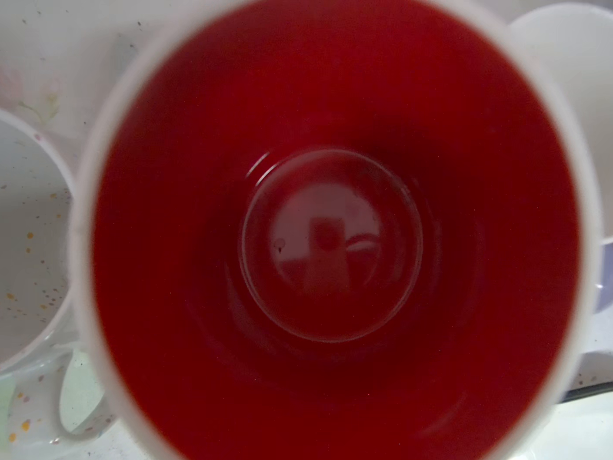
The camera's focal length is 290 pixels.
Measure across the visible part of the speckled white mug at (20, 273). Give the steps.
Physical span: about 10.5 cm
Edge pixels: (20, 119), (20, 441)
Apparent span = 441 - 119 = 322 px
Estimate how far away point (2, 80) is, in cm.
19.9
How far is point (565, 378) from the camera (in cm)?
4.7
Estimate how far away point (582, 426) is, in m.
0.201
